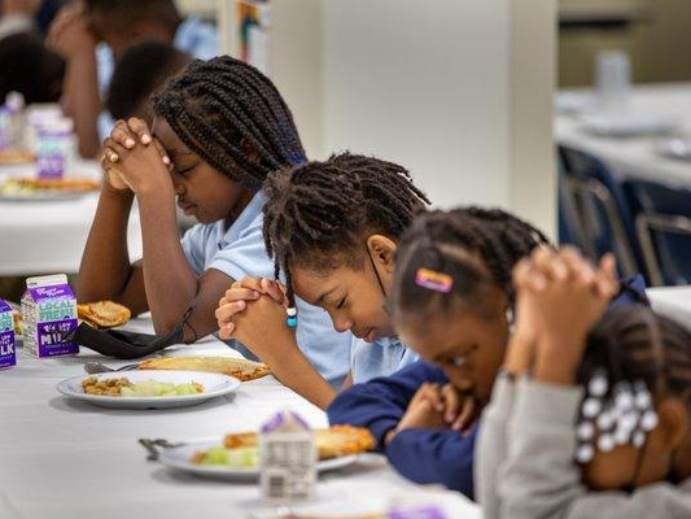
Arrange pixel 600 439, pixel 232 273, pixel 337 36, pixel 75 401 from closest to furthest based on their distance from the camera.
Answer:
pixel 600 439 → pixel 75 401 → pixel 232 273 → pixel 337 36

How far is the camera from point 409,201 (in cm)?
408

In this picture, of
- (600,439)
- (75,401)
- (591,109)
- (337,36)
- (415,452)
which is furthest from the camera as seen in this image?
(591,109)

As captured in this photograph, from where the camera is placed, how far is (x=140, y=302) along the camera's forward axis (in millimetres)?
5305

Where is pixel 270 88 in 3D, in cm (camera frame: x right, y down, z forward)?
(-14, -33, 500)

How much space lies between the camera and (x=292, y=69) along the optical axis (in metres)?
6.66

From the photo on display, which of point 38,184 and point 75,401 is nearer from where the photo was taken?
point 75,401

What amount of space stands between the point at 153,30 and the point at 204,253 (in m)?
3.54

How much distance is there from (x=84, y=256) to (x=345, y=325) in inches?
60.8

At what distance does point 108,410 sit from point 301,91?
2921 millimetres

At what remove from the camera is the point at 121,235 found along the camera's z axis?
17.5ft

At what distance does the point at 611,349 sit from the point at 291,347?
1571 mm

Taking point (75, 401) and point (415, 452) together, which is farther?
point (75, 401)

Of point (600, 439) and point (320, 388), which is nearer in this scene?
point (600, 439)

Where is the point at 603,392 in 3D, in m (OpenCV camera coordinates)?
(0.26, 0.13, 2.60)

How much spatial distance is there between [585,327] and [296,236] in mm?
1401

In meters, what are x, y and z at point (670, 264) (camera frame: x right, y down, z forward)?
(0.93, 0.01, 7.43)

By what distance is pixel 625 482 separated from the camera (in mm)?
2675

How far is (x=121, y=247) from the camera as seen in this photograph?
17.5ft

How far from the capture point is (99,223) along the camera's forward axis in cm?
531

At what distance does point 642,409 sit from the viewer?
260 centimetres

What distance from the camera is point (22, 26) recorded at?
42.0 ft

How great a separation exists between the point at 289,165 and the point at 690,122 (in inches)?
235
